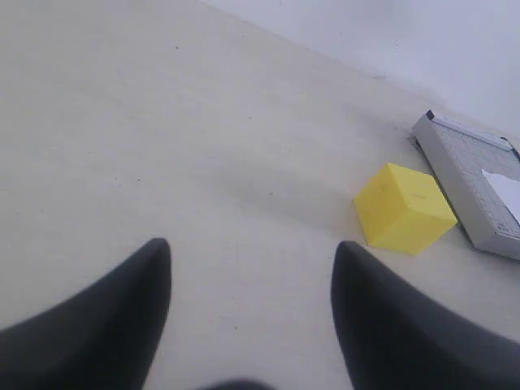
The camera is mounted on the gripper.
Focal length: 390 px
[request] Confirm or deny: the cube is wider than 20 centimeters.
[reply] no
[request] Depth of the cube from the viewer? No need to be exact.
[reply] approximately 35 centimeters
